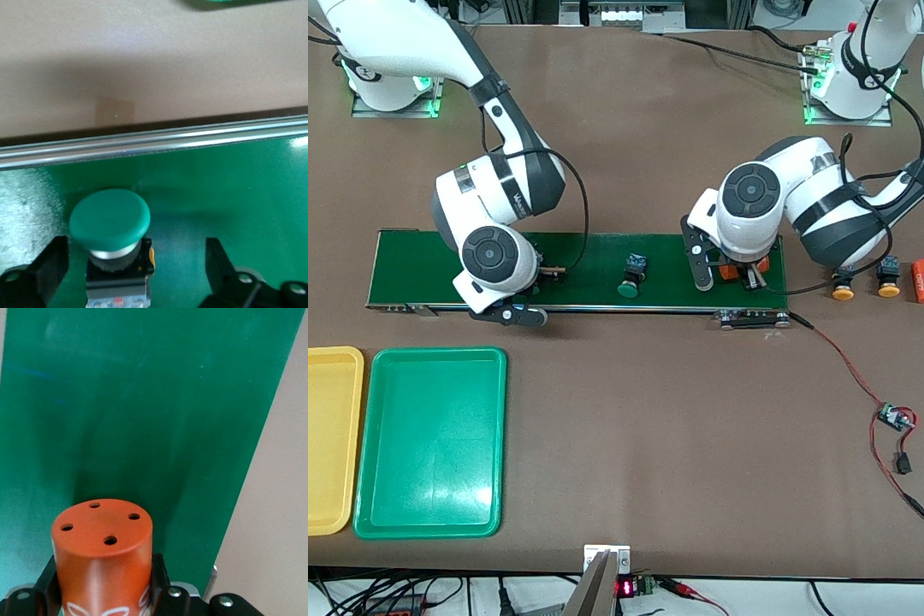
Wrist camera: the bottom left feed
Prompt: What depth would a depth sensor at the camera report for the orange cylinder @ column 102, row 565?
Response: Roughly 10.9 cm.

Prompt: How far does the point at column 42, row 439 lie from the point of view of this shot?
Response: Roughly 14.9 cm.

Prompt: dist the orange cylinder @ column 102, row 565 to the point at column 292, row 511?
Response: Roughly 23.2 cm.

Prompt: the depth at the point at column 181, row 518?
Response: Roughly 17.7 cm.

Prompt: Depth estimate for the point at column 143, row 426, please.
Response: Roughly 15.7 cm.

